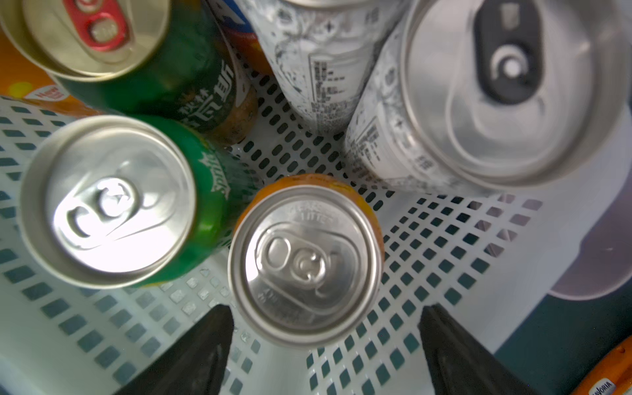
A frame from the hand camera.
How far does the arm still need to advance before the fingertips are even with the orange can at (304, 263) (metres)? 0.016 m
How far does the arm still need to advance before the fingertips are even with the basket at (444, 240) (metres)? 0.058 m
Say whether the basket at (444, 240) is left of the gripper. No
